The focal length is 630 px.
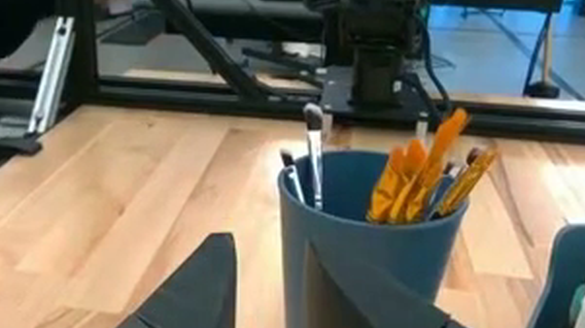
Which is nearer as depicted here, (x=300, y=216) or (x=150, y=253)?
(x=300, y=216)

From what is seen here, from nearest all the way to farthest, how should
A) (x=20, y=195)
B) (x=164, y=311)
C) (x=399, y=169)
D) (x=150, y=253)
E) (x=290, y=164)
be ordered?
(x=164, y=311) < (x=399, y=169) < (x=290, y=164) < (x=150, y=253) < (x=20, y=195)

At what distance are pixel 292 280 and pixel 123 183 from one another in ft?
1.054

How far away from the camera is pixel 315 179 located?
12.07 inches

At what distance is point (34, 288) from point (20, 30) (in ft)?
2.051

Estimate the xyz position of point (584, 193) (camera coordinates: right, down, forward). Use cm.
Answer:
(26.9, 2.8, 61.8)

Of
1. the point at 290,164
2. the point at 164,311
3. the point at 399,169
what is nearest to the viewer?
the point at 164,311

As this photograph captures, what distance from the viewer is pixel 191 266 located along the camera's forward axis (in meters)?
0.089

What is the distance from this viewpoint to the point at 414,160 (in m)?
0.245

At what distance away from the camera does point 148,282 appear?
42.0 cm

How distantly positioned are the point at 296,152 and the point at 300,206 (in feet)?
1.330

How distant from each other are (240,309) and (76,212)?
188 mm

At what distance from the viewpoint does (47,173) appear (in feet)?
1.880

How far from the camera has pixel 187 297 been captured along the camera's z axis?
7.7 cm

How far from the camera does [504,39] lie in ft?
14.462

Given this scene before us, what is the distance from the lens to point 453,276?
18.06 inches

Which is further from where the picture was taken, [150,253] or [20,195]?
[20,195]

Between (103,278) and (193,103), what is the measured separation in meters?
0.378

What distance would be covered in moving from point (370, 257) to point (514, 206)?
357mm

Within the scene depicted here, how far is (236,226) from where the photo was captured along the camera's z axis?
506mm

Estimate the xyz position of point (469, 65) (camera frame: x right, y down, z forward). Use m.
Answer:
(1.033, -0.582, 3.906)

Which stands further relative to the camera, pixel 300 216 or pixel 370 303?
pixel 300 216

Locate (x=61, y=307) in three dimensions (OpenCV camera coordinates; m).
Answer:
(-0.148, 0.092, 0.384)
